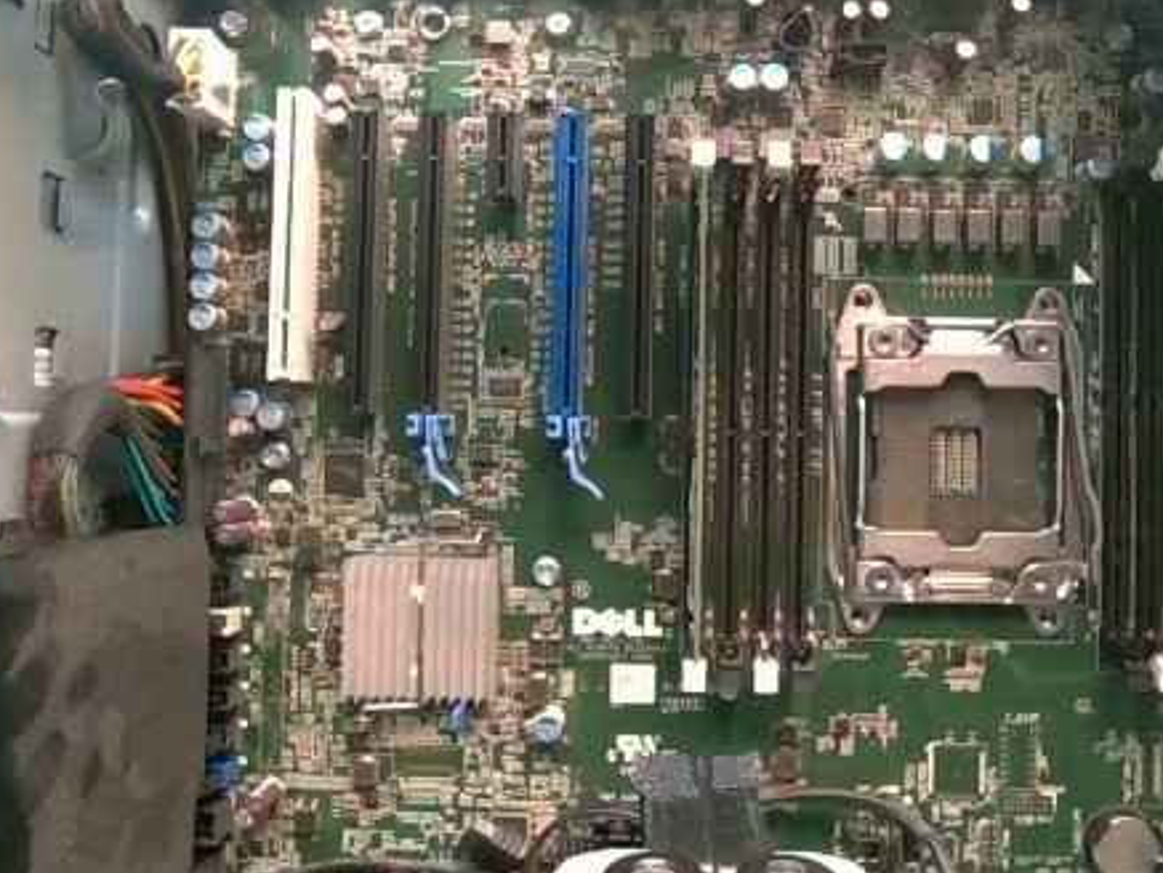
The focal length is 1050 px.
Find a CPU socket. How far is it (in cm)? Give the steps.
Location: (951, 440)
Edges: (955, 601), (959, 319)
Size in pixels = √((959 − 955)² + (601 − 319)²) = 282 px
True size ≈ 8.4 cm
Distance from the camera = focal length × true size ÷ size in pixels = 1050 × 8.4 ÷ 282 = 31.3 cm
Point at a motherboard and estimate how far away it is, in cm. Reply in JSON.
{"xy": [738, 352], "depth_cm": 31.4}
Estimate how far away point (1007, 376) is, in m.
0.308
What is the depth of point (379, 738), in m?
0.313
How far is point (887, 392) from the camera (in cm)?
31.3
